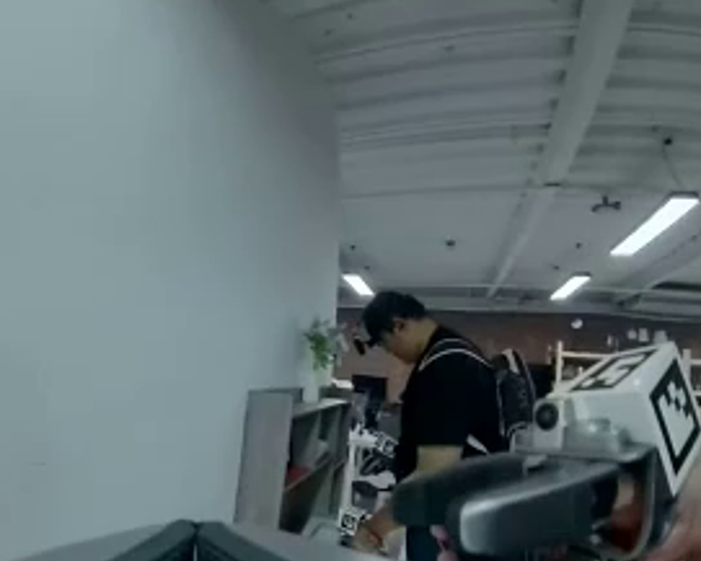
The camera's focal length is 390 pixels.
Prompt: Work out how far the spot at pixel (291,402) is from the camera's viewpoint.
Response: 1027 mm

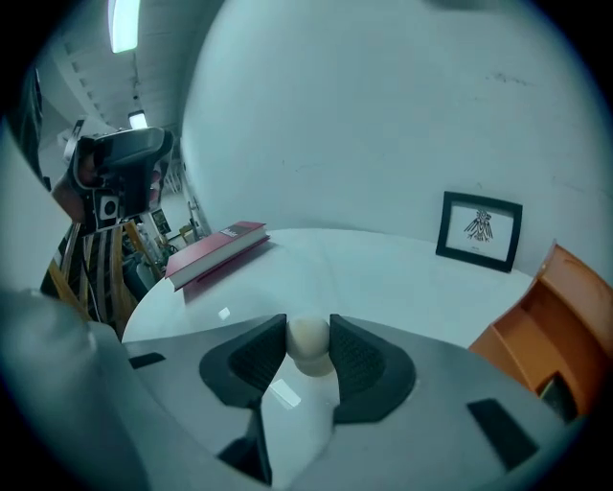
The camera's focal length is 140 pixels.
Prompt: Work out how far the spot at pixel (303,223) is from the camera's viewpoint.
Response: 522 mm

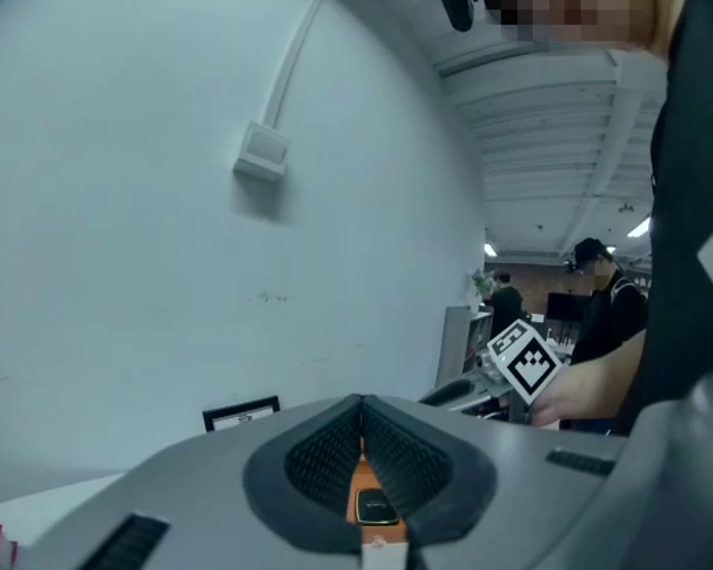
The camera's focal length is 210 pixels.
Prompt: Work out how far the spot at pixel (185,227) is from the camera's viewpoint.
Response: 269 mm

